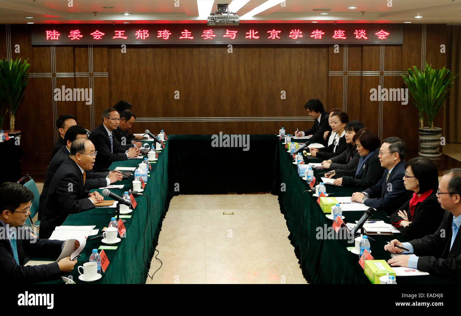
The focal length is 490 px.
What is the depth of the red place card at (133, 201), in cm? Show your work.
Edges: (130, 193), (135, 208)
Actual size parallel to the image plane ≈ 11.5 cm
Size in the image = √((135 - 130)² + (208 - 193)²) = 16 px
Distance from the camera = focal length · actual size / size in the image = 490 · 11.5 / 16 = 352.2 cm
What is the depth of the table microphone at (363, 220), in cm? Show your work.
Edges: (373, 208), (351, 233)
Actual size parallel to the image plane ≈ 20.1 cm
Size in the image = √((373 - 351)² + (233 - 208)²) = 33 px
Distance from the camera = focal length · actual size / size in the image = 490 · 20.1 / 33 = 298.5 cm
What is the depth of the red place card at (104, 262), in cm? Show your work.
Edges: (101, 249), (104, 272)
Actual size parallel to the image plane ≈ 12.0 cm
Size in the image = √((104 - 101)² + (272 - 249)²) = 23 px
Distance from the camera = focal length · actual size / size in the image = 490 · 12.0 / 23 = 255.7 cm
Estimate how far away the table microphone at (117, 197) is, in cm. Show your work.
Edges: (102, 190), (131, 204)
Actual size parallel to the image plane ≈ 21.4 cm
Size in the image = √((131 - 102)² + (204 - 190)²) = 32 px
Distance from the camera = focal length · actual size / size in the image = 490 · 21.4 / 32 = 327.7 cm
